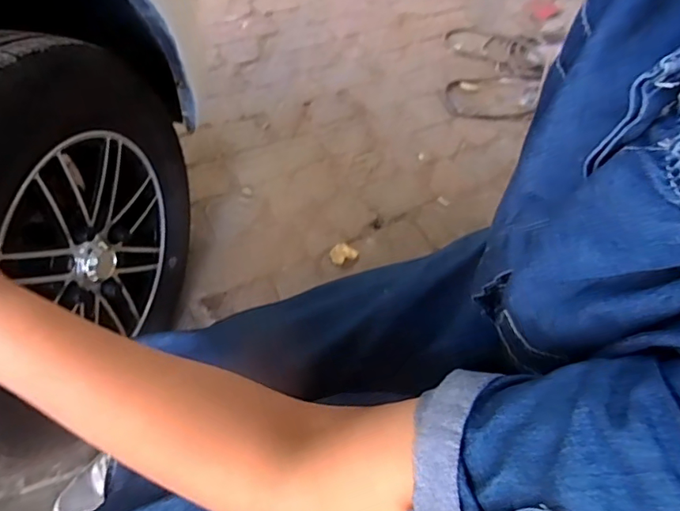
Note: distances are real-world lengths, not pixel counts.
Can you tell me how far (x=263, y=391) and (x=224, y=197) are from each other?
86.0 cm

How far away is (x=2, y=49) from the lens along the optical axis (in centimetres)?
50.7

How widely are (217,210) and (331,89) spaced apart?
1.643 feet

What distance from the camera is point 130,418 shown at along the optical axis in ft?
0.876

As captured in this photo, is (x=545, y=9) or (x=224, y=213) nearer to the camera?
(x=224, y=213)

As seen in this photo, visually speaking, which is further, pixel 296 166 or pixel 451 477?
pixel 296 166

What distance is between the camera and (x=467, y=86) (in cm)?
133.2

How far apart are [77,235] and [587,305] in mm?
607

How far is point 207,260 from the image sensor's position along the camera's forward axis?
3.304ft

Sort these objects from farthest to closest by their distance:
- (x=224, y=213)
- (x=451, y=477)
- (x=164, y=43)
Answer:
(x=224, y=213)
(x=164, y=43)
(x=451, y=477)

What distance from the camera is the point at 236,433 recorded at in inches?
10.31

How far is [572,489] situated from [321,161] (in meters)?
1.066

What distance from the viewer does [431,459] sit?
0.206 meters

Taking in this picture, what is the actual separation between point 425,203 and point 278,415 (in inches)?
33.85

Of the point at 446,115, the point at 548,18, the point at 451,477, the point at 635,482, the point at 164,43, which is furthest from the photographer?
the point at 548,18

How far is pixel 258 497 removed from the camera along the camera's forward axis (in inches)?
9.94

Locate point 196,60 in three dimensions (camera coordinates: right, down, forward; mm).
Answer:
(-398, -541, 1393)

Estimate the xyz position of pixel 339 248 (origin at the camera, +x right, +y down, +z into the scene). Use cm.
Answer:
(-0.1, -1.4, 100.5)

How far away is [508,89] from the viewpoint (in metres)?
1.311

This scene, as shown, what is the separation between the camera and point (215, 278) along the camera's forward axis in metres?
0.983

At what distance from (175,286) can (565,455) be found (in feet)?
2.936

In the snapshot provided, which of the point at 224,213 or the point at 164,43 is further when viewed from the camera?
the point at 224,213

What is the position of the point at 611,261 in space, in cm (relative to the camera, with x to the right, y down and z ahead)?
(10.6, 0.2, 19.5)
